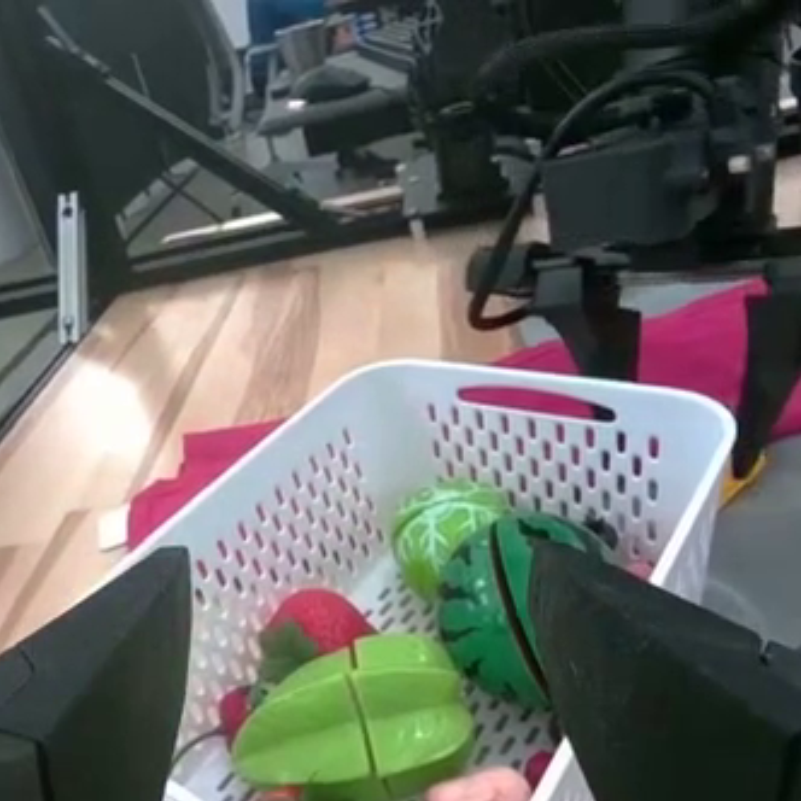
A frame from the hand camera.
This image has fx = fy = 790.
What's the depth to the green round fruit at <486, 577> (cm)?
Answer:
about 26 cm
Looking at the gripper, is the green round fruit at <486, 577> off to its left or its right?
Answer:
right
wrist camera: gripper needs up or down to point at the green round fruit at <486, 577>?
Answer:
down
